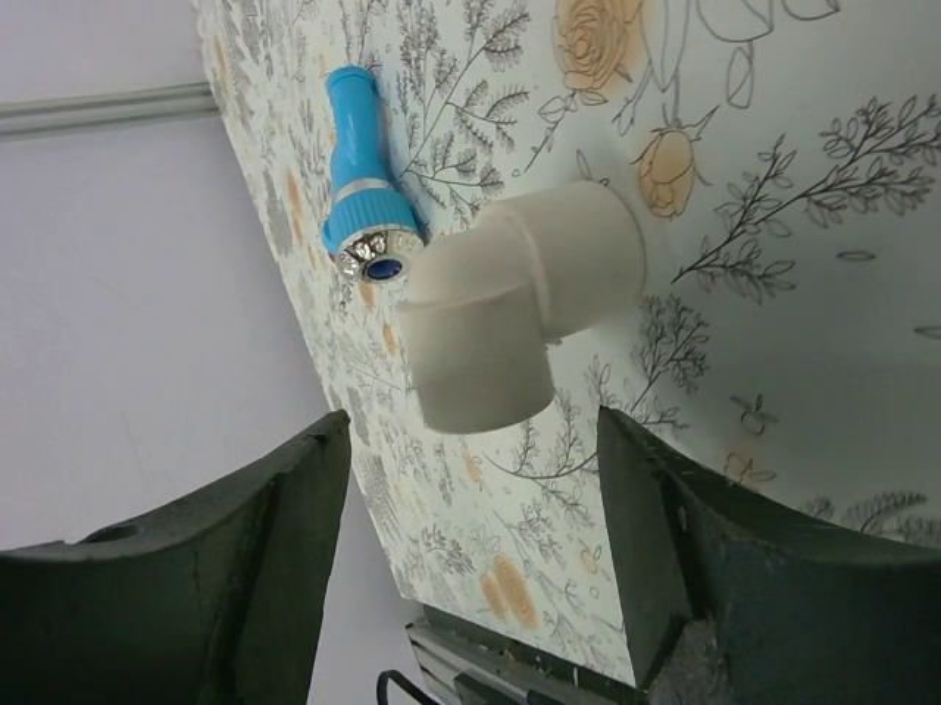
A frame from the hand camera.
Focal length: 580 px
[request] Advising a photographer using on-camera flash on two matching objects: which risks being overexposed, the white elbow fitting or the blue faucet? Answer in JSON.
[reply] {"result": "the white elbow fitting"}
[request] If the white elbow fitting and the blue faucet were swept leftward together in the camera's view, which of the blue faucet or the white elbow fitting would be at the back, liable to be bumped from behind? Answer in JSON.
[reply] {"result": "the white elbow fitting"}
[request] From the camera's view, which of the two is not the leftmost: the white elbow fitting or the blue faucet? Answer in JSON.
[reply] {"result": "the white elbow fitting"}
